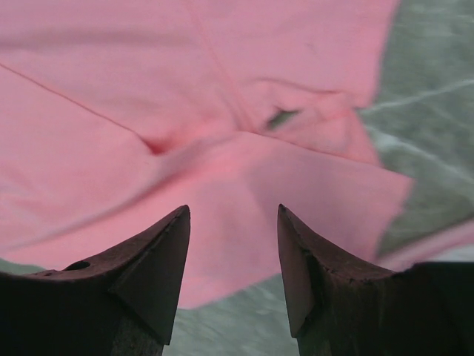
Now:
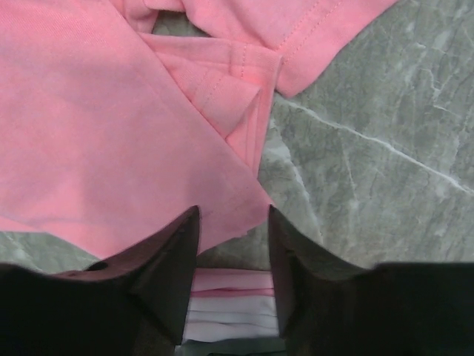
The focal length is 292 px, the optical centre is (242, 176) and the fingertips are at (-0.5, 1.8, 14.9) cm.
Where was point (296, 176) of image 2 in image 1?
[411, 148]
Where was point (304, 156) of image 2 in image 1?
[406, 132]
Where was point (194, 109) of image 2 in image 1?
[319, 153]
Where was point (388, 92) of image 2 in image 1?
[438, 52]
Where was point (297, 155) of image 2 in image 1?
[401, 135]
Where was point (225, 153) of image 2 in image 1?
[352, 165]
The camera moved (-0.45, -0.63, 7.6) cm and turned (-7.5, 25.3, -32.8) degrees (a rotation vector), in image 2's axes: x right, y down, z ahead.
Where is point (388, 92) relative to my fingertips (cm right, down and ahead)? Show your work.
Match in image 1: (438, 52)
Lens distortion: small
With the camera's turn undone = (438, 52) rotated by (7.5, -25.3, 32.8) degrees = (333, 112)
Shift in x = 333 - 388 = -55 px
Pixels from centre = 333 - 242 = 91 px
Depth = (focal length * move right - pixels from centre * move ahead) / shift = (292 * (-0.45) - 91 * 7.6) / (-55) = (-131.4 - 691.6) / (-55) = -823 / (-55) = 15.0 cm
Right of the camera = (x - centre x) * depth / focal length = (388 - 242) * 15.0 / 292 = 7.5 cm
Down from the camera = (y - centre y) * depth / focal length = (92 - 176) * 15.0 / 292 = -4.3 cm
Offset = (right, down, depth) - fingertips = (7.5, -4.3, 15.0) - (-0.5, 1.8, 14.9) = (8.0, -6.1, 0.1) cm
Between the fingers? no
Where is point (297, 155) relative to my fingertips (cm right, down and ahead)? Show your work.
Match in image 1: (401, 135)
Lens distortion: small, but the point shifts too little to triangulate reliably
Depth: about 16.5 cm
Right of the camera = (x - centre x) * depth / focal length = (297 - 242) * 16.5 / 292 = 3.1 cm
Down from the camera = (y - centre y) * depth / focal length = (155 - 176) * 16.5 / 292 = -1.2 cm
Offset = (right, down, depth) - fingertips = (3.1, -1.2, 16.5) - (-0.5, 1.8, 14.9) = (3.6, -3.0, 1.6) cm
Between the fingers? no
